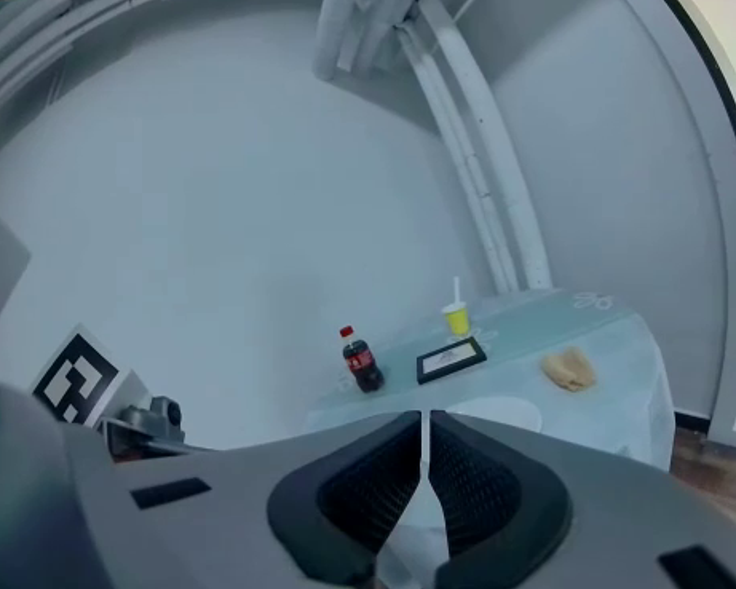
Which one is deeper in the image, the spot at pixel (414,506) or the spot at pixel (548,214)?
spot at pixel (548,214)
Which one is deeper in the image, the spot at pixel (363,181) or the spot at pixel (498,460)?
spot at pixel (363,181)
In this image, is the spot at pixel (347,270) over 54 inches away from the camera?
No
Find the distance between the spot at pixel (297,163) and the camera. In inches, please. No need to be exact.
38
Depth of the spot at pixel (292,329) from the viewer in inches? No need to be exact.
38
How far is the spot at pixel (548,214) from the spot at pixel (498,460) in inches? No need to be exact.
38
